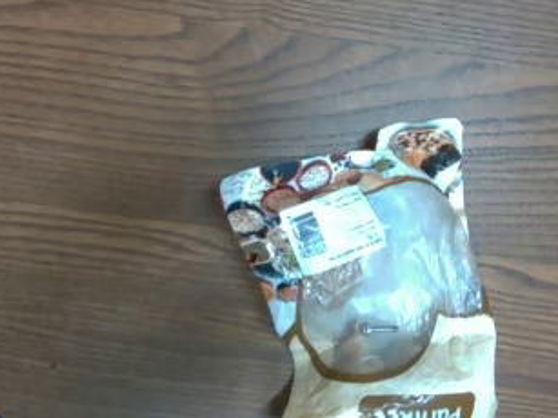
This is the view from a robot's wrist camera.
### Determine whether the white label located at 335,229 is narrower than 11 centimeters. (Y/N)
Y

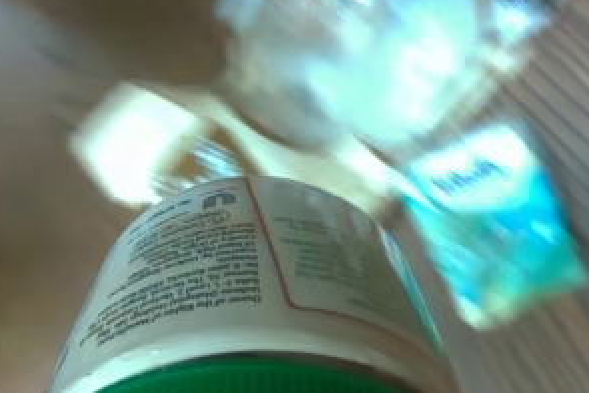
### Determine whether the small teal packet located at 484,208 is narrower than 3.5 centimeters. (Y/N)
N

